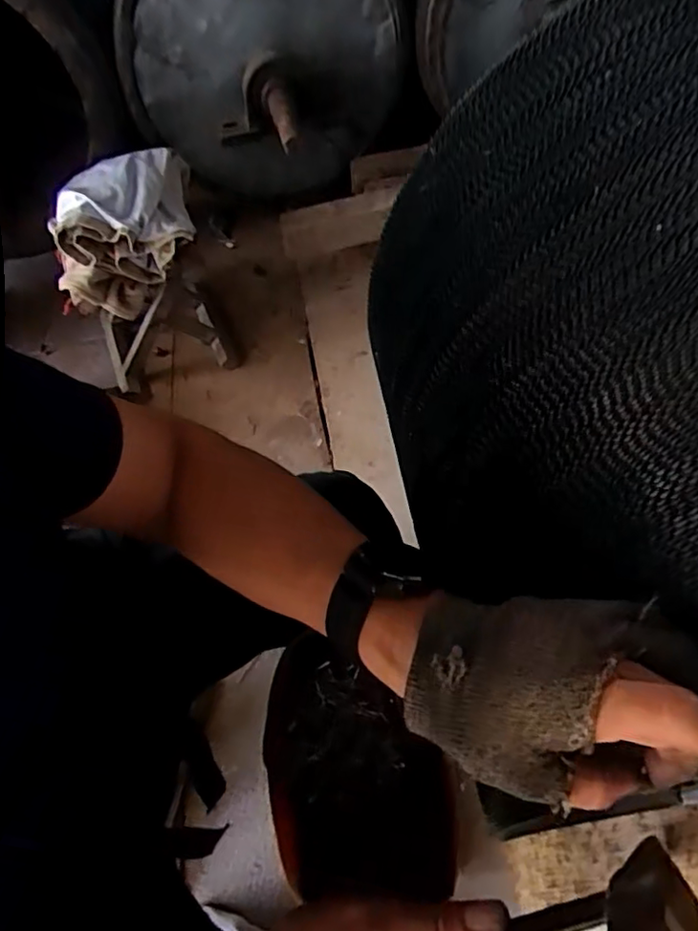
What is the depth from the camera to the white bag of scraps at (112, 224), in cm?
104.8
